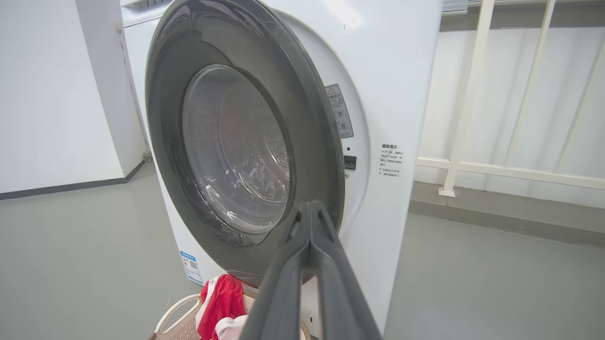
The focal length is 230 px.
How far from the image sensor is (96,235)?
3.368 ft

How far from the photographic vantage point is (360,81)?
309mm

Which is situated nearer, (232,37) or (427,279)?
(232,37)

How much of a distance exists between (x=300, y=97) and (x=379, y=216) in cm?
21.6

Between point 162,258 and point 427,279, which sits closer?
point 427,279

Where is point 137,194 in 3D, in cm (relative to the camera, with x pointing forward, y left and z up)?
(144.3, 102.2, -3.7)

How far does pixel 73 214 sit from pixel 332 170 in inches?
62.47

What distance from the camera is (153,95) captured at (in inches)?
17.92

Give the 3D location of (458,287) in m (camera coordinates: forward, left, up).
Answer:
(0.710, -0.489, -0.309)

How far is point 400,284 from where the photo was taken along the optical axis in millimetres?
724

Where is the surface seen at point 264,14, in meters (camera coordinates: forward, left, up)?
(0.264, 0.042, 0.201)

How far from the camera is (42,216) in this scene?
47.28 inches

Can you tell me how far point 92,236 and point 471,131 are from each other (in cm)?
179.5

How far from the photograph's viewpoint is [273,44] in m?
0.266

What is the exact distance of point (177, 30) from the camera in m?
0.361

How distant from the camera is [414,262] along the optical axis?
0.816m

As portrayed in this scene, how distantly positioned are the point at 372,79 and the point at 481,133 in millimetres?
1056

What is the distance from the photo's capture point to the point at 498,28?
2.950 ft

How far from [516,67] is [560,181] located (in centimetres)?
51.3

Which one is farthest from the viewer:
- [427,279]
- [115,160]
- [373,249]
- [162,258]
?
[115,160]

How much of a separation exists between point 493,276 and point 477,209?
1.179 feet

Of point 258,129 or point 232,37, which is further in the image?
point 258,129

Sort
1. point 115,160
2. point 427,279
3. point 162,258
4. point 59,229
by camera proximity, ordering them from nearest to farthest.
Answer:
point 427,279 → point 162,258 → point 59,229 → point 115,160
